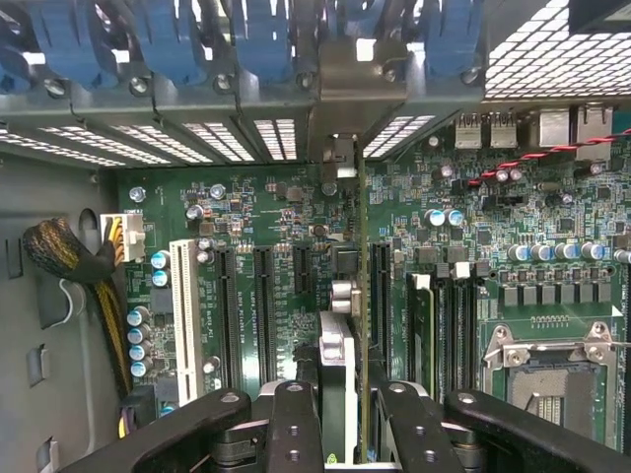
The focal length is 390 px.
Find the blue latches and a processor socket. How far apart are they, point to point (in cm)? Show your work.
Blue latches: at (260, 34), depth ≈ 8.1 cm
Processor socket: at (552, 379), depth ≈ 21.3 cm
Difference across the image ≈ 18.8 cm
Depth difference = 21.3 - 8.1 = 13.2 cm
Distance = √(difference across the image² + depth difference²) = √(18.8² + 13.2²) = 23.0 cm
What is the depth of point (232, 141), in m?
0.140
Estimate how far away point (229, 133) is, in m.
0.126
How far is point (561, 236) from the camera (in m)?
0.210
